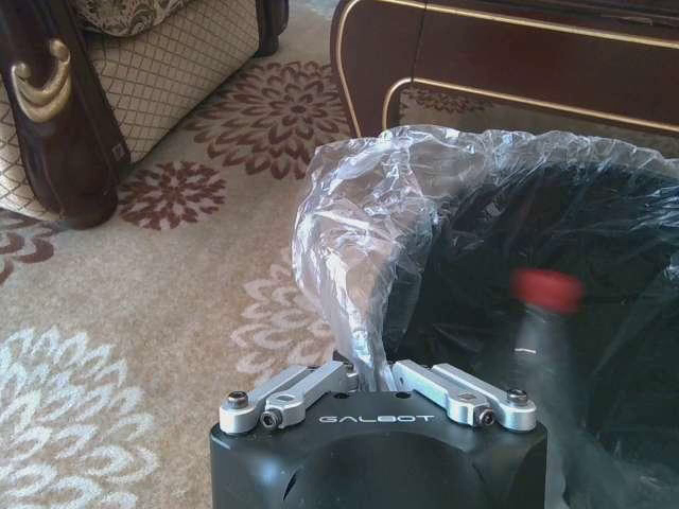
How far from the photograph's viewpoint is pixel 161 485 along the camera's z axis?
1.683 ft

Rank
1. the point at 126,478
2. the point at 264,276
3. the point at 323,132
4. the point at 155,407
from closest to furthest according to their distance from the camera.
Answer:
the point at 126,478 < the point at 155,407 < the point at 264,276 < the point at 323,132

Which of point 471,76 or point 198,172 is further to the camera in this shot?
point 198,172

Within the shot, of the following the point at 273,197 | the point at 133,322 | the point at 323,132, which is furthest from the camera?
the point at 323,132

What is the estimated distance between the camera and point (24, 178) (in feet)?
2.10

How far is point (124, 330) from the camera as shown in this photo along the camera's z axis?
2.142 feet

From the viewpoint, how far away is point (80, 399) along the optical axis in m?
0.58

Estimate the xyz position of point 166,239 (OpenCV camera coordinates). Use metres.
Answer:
(-0.330, -0.041, 0.784)

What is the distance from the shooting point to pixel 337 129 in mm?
1061

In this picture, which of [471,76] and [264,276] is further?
[264,276]

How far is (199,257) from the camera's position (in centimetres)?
76.2

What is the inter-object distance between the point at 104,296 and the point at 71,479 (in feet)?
0.93

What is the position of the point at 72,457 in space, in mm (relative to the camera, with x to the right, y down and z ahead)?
(-342, 251, 528)

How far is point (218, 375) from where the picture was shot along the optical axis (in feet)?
2.01

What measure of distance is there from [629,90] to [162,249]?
75.4 centimetres

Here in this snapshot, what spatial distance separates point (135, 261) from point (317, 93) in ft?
2.33

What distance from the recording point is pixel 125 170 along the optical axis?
33.12 inches

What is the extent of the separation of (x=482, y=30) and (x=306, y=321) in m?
0.48

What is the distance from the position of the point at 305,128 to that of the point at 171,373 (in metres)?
0.69

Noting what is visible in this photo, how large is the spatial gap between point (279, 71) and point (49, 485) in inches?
44.86

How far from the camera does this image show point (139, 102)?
0.81 meters

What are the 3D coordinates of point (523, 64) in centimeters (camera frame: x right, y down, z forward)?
(22.9, -24.8, 52.2)

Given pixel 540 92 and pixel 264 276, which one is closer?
pixel 540 92
